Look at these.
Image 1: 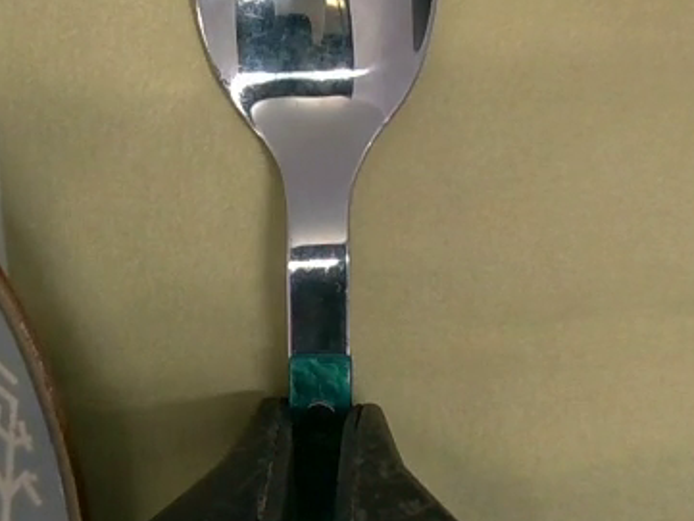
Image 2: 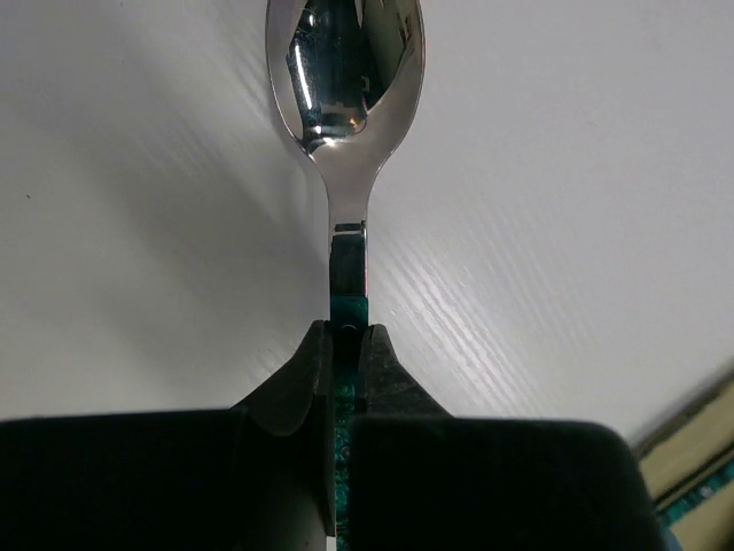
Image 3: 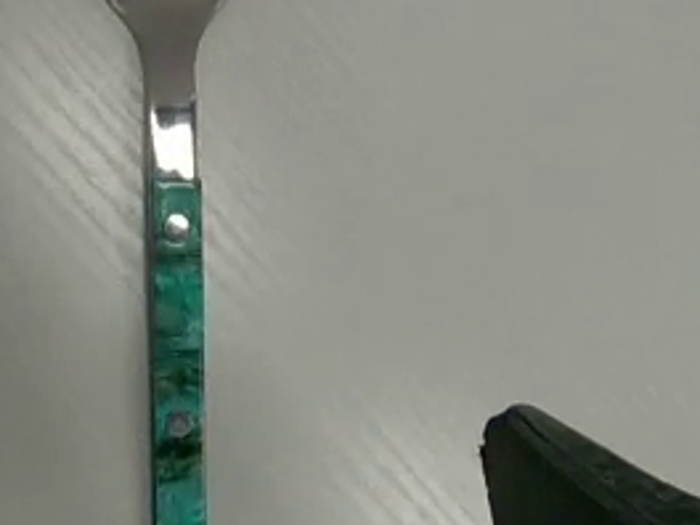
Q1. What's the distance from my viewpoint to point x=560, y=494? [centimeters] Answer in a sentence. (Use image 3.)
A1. From the lens, point x=560, y=494 is about 11.9 cm away.

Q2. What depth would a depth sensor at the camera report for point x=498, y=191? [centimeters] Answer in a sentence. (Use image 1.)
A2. Along the camera's viewing axis, point x=498, y=191 is 15.7 cm out.

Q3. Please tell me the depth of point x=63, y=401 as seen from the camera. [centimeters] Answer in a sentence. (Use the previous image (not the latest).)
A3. The camera sees point x=63, y=401 at a depth of 16.3 cm.

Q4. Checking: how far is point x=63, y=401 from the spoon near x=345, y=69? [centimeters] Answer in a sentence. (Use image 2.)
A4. As the crow flies, point x=63, y=401 to the spoon near x=345, y=69 is 15.3 cm.

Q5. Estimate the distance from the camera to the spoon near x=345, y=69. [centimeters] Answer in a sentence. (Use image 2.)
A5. The spoon near x=345, y=69 appears at a camera distance of 11.7 cm.

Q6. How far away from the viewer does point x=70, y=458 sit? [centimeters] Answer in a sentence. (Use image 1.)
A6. From the lens, point x=70, y=458 is about 12.0 cm away.

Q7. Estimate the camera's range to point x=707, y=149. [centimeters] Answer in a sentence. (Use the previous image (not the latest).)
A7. Point x=707, y=149 sits 19.4 cm from the camera.

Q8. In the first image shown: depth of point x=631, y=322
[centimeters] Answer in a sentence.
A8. Relative to the camera, point x=631, y=322 sits at a depth of 16.9 cm.

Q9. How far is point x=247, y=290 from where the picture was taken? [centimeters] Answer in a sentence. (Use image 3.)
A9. The z-distance from the camera to point x=247, y=290 is 25.9 cm.

